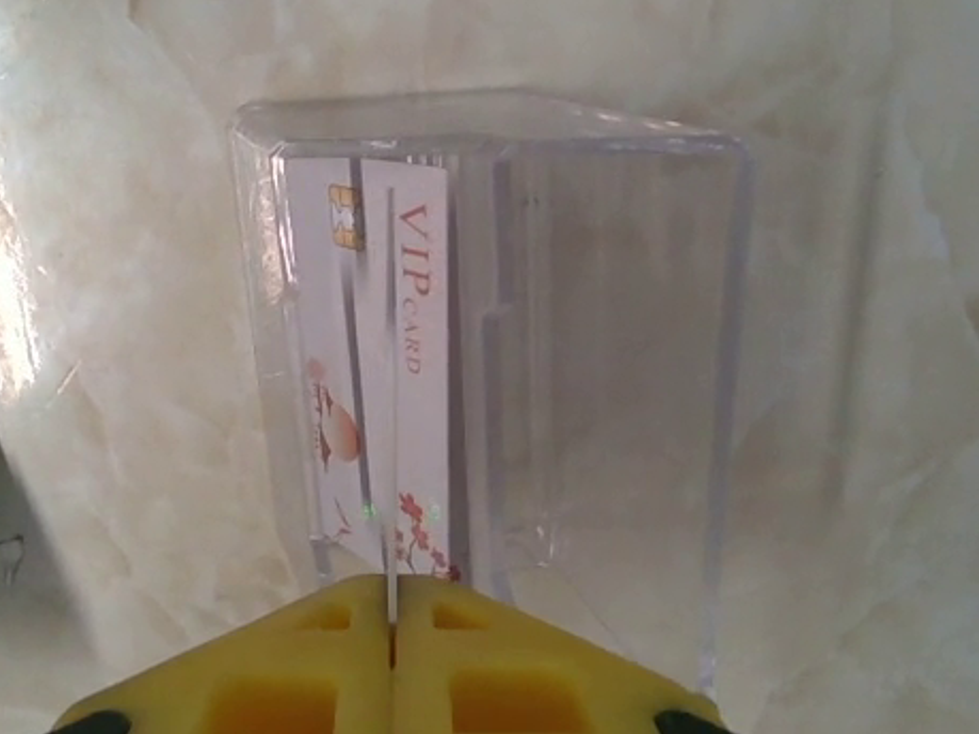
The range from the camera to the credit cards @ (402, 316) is 6 inches.
